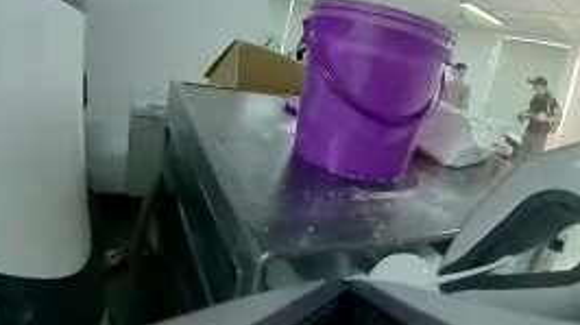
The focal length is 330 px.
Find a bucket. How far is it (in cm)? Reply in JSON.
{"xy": [373, 66], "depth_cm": 29.2}
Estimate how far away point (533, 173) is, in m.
0.158
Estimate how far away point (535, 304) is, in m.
0.133
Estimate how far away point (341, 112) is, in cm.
31.0
